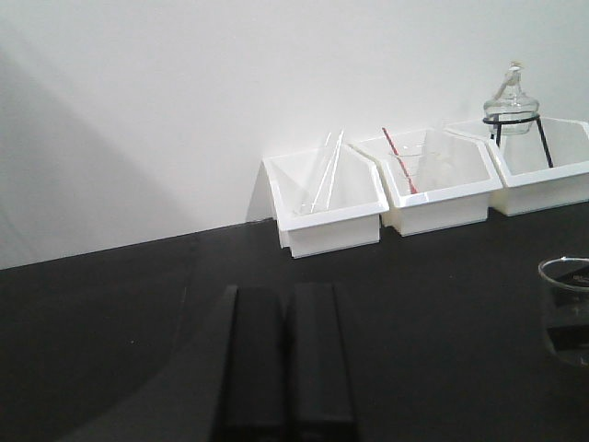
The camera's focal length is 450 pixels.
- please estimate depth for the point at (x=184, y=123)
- I'd say 78.0 centimeters.
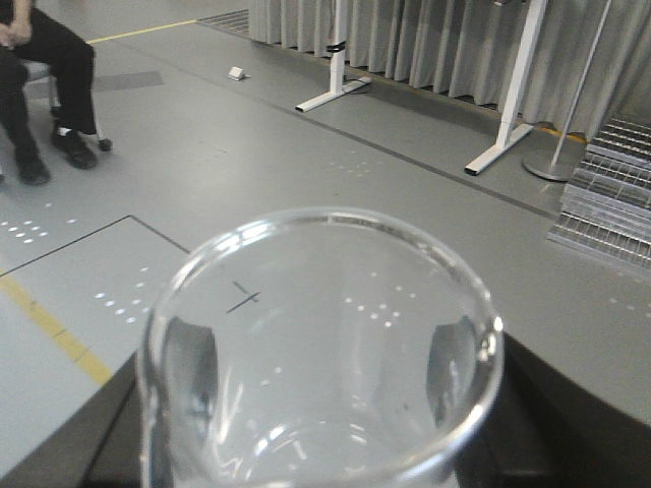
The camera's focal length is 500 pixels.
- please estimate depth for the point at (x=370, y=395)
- I'd say 12.3 centimeters.
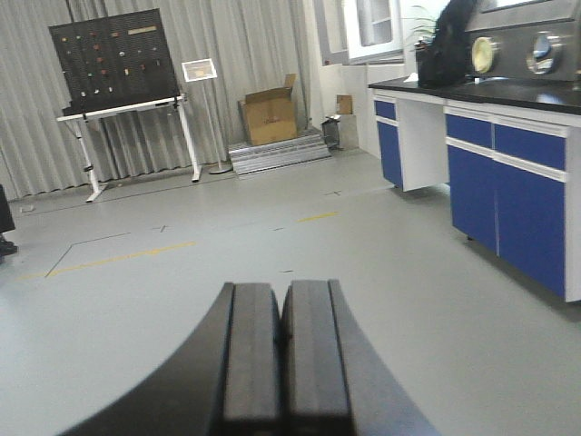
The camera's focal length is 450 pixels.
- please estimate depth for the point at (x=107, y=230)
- I'd say 343.1 centimeters.
